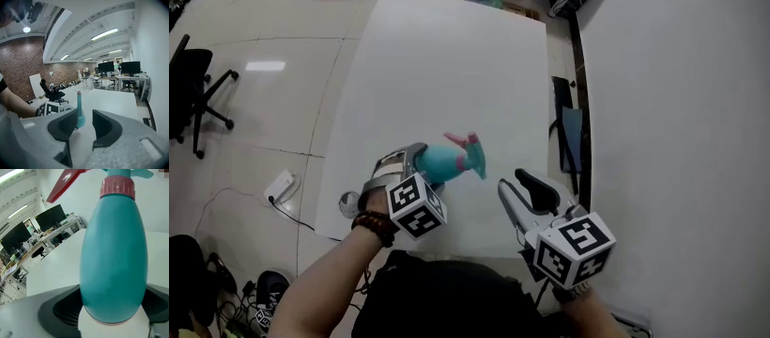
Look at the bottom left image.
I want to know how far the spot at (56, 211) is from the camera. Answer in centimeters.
Roughly 151.3cm from the viewpoint.
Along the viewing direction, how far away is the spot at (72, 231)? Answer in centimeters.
Its depth is about 213.7cm.
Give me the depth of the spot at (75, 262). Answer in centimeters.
34.3cm or so.
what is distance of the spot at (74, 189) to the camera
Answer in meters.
I'd say 1.255m.
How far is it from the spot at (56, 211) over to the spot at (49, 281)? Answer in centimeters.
approx 161.5cm
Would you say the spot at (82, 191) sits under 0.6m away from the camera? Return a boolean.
false
